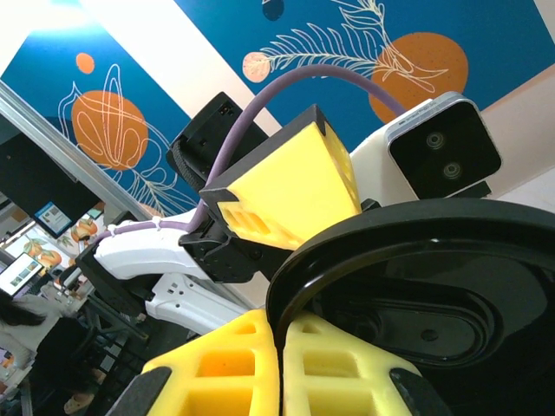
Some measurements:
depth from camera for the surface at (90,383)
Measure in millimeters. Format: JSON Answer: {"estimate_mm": 2686}
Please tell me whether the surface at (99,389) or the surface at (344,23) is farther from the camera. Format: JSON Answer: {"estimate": "surface at (99,389)"}
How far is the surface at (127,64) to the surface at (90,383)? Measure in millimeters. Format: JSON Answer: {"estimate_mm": 2922}
